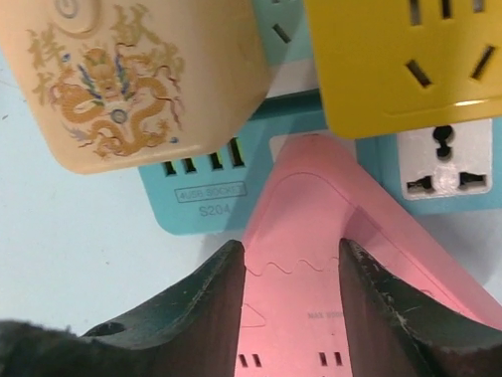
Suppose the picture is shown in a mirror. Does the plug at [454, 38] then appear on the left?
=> yes
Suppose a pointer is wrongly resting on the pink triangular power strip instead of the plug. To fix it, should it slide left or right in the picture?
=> right
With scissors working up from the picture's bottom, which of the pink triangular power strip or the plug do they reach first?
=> the pink triangular power strip
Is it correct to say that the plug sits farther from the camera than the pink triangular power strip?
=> no
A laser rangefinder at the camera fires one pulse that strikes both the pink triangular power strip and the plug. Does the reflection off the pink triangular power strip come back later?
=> yes
